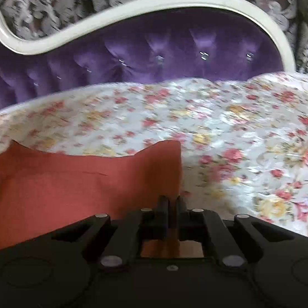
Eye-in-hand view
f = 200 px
Which is further off, pixel (69, 116) or the floral cover located at (281, 151)?
1: pixel (69, 116) 2: the floral cover located at (281, 151)
1

Which is further off, the pants located at (60, 187) or pixel (124, 25)?
1: the pants located at (60, 187) 2: pixel (124, 25)
2

Which is further off, pixel (38, 214) or pixel (124, 25)?
1: pixel (124, 25) 2: pixel (38, 214)
1

Could you estimate how far pixel (238, 181) is from the camera?
1: 0.136 meters 2: 0.208 meters
2

